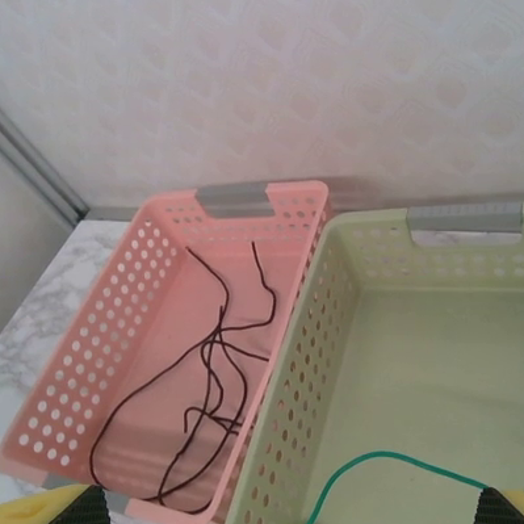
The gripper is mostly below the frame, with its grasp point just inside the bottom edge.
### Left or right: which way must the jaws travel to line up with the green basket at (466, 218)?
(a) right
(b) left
a

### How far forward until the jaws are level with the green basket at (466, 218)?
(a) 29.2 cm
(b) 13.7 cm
a

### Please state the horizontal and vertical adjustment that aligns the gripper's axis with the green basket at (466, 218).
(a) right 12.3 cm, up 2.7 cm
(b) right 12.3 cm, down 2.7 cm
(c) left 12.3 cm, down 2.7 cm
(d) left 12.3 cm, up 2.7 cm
b

